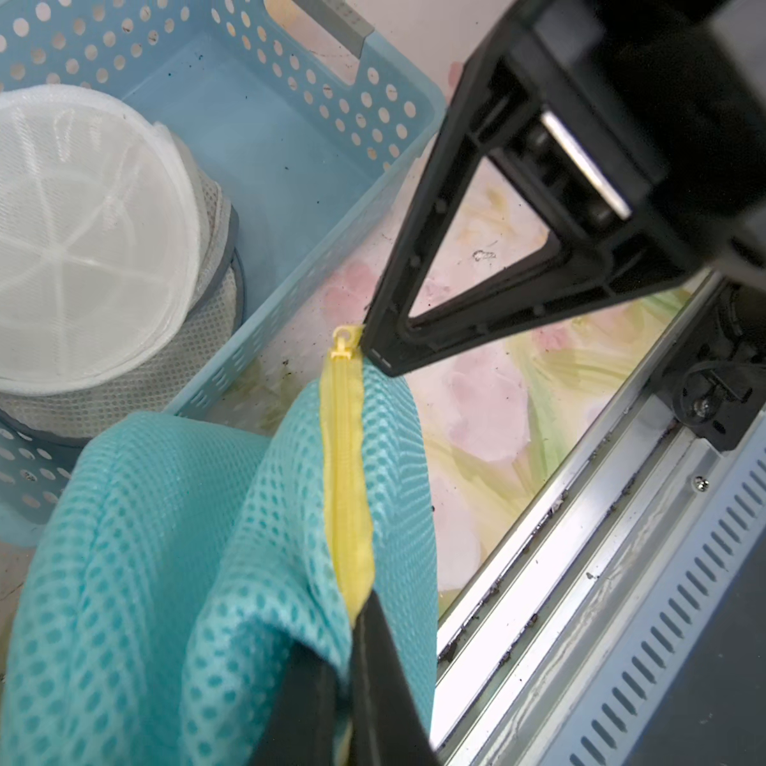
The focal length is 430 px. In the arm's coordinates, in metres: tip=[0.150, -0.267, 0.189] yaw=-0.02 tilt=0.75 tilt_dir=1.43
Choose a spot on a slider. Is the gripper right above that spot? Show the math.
Slider: at (346, 339)
Where the gripper would land: (307, 543)
Offset right in the image ≈ 0.006 m
Offset up in the image ≈ 0.070 m
Image right, in the arm's axes = (cos(yaw), sin(yaw)) = (cos(-0.02), sin(-0.02)) = (1.000, -0.020)
Image up, in the arm's axes = (-sin(yaw), cos(yaw)) = (0.020, 1.000)
Move = offset right × image right + offset up × image up = 0.006 × (1.000, -0.020) + 0.070 × (0.020, 1.000) = (0.007, 0.070) m
Goal = tip + move = (0.150, -0.267) + (0.007, 0.070) = (0.157, -0.197) m
Distance to move = √(0.007² + 0.070²) = 0.070 m
Lined up (within 0.02 m)? 0.070 ≥ 0.02, so no
